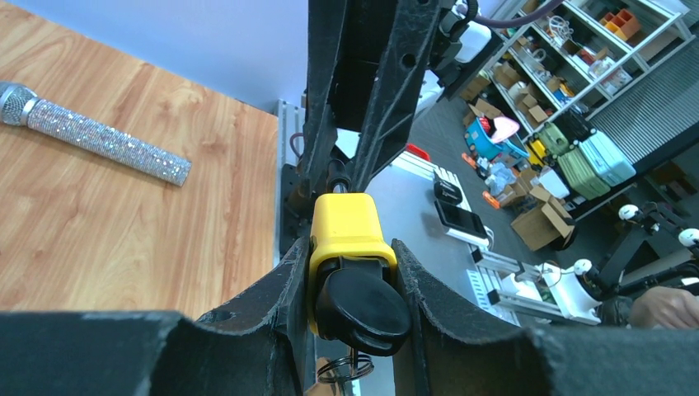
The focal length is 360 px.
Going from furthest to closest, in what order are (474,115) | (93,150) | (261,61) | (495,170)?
(474,115) → (495,170) → (261,61) → (93,150)

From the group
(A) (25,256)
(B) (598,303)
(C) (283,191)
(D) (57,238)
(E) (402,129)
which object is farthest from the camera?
(B) (598,303)

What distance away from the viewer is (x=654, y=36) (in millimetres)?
3375

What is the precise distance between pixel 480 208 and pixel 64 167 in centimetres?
300.0

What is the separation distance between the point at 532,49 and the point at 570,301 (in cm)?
427.4

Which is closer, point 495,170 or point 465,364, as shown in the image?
point 465,364

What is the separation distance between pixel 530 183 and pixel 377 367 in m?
3.365

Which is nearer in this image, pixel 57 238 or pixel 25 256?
pixel 25 256

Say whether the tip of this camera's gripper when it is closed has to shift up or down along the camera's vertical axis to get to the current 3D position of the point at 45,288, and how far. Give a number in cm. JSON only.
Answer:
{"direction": "down", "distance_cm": 7.0}

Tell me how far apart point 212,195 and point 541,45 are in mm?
4849

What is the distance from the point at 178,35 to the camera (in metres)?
0.674

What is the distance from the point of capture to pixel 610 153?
3.360 m

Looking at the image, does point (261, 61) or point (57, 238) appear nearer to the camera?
point (57, 238)

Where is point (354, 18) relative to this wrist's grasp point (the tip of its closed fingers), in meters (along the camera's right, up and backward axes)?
(0.000, 0.120, -0.051)

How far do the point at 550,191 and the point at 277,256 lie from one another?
3444 mm

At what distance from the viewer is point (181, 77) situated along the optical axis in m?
0.668

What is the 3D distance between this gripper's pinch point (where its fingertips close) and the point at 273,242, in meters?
0.427

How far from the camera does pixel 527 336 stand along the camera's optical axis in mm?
33

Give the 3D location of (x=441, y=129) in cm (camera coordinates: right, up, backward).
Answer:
(88.2, 73.8, -368.6)

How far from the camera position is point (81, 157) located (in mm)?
460

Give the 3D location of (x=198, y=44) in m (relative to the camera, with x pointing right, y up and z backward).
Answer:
(-0.308, 0.307, -0.690)

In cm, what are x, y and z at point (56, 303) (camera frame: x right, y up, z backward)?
(-30.0, -10.2, -35.3)

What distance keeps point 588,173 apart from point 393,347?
13.235 ft

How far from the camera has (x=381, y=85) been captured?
0.187m

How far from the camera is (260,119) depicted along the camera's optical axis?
2.380ft

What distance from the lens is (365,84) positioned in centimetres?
22.1

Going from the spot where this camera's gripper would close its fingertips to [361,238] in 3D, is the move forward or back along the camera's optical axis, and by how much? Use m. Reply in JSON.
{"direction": "back", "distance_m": 0.036}
